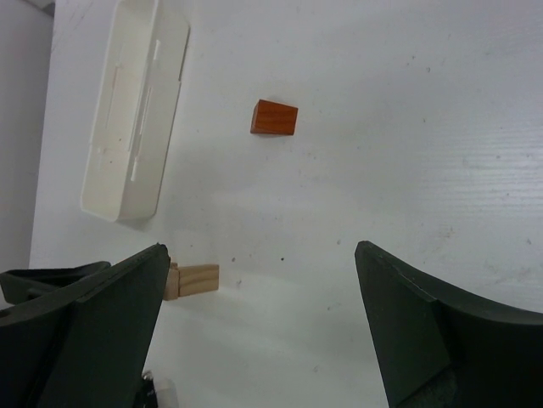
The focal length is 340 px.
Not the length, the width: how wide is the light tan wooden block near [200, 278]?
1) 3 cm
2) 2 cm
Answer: 1
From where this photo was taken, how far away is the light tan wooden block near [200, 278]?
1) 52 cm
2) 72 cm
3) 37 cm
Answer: 3
